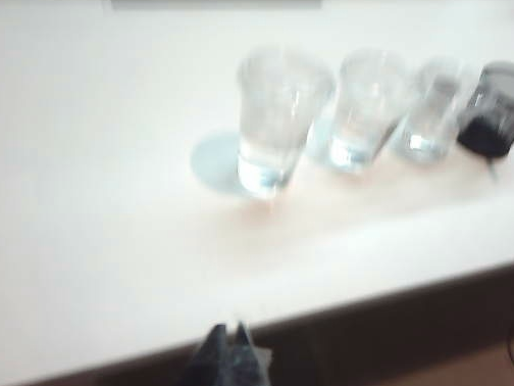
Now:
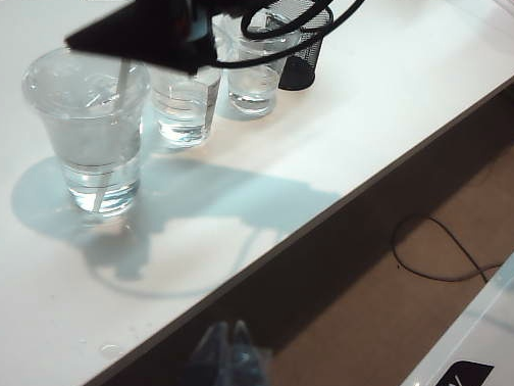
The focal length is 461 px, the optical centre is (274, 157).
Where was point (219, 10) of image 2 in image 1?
moved
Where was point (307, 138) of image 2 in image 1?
[468, 199]
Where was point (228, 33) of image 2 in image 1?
[423, 78]
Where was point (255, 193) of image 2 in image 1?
[401, 234]
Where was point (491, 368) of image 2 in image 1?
out of view
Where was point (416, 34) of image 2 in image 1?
out of view
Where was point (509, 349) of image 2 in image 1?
out of view
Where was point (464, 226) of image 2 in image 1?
out of view
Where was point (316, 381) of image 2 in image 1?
out of view
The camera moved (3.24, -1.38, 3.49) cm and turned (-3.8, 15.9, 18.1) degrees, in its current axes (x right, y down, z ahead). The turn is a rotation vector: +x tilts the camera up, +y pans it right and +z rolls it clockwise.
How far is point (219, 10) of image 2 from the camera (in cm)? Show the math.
Same point in image 1: it moved, so can't triangulate
Depth: about 31.5 cm
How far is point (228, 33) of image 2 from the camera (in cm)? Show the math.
Same point in image 1: (423, 78)
Lens distortion: small
Without the rotation = (423, 78) rotated by (3.8, -15.9, -18.1) degrees = (258, 29)
Shift in x = 258 - 228 = 30 px
Pixels from centre = 258 - 274 = -16 px
Depth = (focal length * move right - pixels from centre * move ahead) / shift = (461 * 3.24 - (-16) * 3.49) / 30 = (1493.64 - (-55.84)) / 30 = 1549.48 / 30 = 51.6 cm
